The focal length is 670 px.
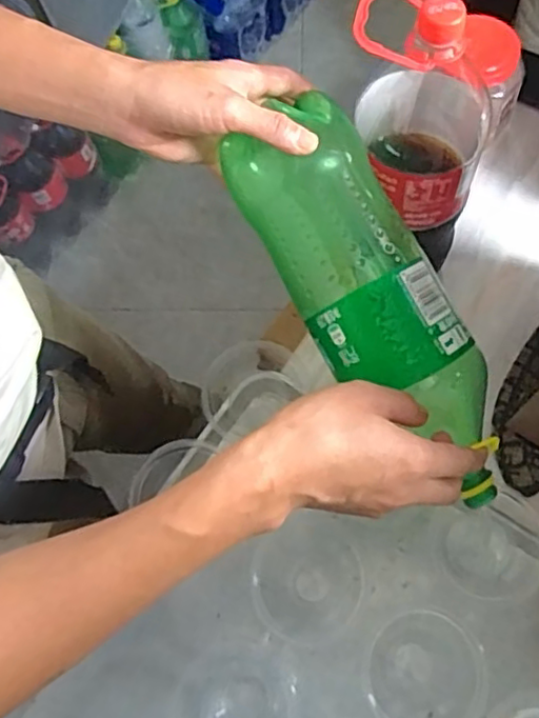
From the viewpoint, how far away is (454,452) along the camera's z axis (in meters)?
0.41

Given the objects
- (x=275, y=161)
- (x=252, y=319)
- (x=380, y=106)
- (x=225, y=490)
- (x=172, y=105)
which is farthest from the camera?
(x=252, y=319)

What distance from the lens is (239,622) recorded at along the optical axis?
604 mm

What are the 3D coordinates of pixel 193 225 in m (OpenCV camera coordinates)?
(-0.186, -0.344, 1.695)

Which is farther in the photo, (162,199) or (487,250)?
(162,199)

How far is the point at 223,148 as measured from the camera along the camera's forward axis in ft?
1.64

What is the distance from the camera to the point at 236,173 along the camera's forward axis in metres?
0.50

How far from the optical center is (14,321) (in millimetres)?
474

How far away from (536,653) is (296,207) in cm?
42.1

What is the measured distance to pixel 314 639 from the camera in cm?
59.2

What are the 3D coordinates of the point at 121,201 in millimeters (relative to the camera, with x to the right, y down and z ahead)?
(-368, -408, 1716)

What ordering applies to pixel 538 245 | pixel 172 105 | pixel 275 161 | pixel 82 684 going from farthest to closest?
pixel 538 245 > pixel 82 684 > pixel 275 161 > pixel 172 105

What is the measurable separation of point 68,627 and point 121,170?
150.7 centimetres

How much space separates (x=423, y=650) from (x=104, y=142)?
1436mm

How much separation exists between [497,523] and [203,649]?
27.4 cm

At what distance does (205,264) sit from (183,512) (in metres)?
1.33

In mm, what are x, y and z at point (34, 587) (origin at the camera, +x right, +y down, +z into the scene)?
(-115, 111, 359)

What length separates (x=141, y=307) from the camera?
161.7 centimetres

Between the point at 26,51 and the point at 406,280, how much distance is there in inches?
11.23

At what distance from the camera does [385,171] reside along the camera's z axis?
0.50 meters

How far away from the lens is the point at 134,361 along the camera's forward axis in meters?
0.93

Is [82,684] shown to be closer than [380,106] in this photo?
No

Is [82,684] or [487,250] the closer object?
[82,684]
